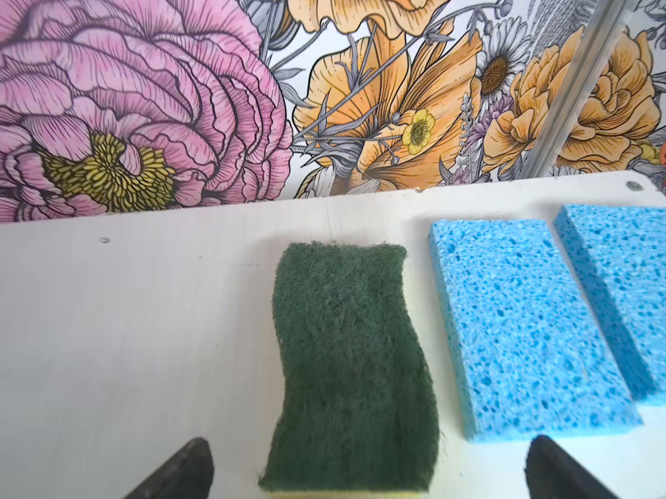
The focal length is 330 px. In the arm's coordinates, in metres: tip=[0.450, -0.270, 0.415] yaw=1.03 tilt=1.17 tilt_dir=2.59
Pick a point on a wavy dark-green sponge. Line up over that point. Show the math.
Wavy dark-green sponge: pixel (350, 368)
Where the gripper would land: (366, 482)
Gap right in the image ≈ -0.007 m
Gap up in the image ≈ 0.038 m
Image right, in the arm's axes = (cos(yaw), sin(yaw)) = (cos(1.03), sin(1.03)) = (0.515, 0.857)
Image up, in the arm's axes = (-sin(yaw), cos(yaw)) = (-0.857, 0.515)
Move = gap right × image right + gap up × image up = -0.007 × (0.515, 0.857) + 0.038 × (-0.857, 0.515) = (-0.036, 0.014) m
New position = tip + move = (0.450, -0.270) + (-0.036, 0.014) = (0.414, -0.256) m
Length of the move = √((-0.036)² + 0.014²) = 0.039 m
Lined up before the move (within 0.02 m)? 0.039 ≥ 0.02, so no
